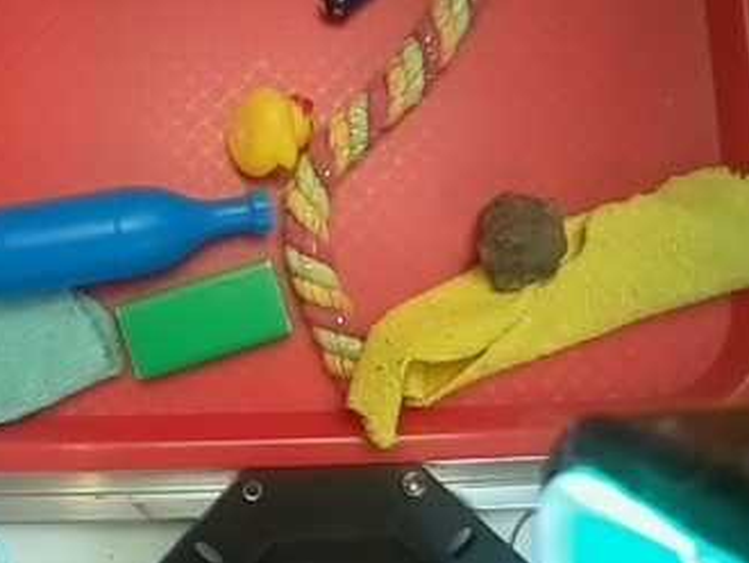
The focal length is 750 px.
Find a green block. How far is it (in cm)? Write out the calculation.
Pixel: (203, 323)
Endpoints: (126, 344), (283, 297)
Span in the image = √((283 − 126)² + (344 − 297)²) = 164 px
Physical span ≈ 6.1 cm
Distance = focal length × physical span ÷ span in the image = 750 × 6.1 ÷ 164 = 27.9 cm
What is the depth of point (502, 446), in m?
0.28
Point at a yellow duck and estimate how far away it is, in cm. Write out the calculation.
Pixel: (262, 130)
Endpoints: (245, 176), (286, 95)
Span in the image = √((286 − 245)² + (176 − 95)²) = 91 px
Physical span ≈ 3.4 cm
Distance = focal length × physical span ÷ span in the image = 750 × 3.4 ÷ 91 = 28.0 cm
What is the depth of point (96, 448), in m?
0.28
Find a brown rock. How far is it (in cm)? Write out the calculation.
Pixel: (518, 234)
Endpoints: (520, 194), (520, 289)
Span in the image = 289 − 194 = 95 px
Physical span ≈ 3.6 cm
Distance = focal length × physical span ÷ span in the image = 750 × 3.6 ÷ 95 = 28.4 cm
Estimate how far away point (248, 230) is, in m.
0.28
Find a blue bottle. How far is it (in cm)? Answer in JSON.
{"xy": [98, 239], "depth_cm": 26.7}
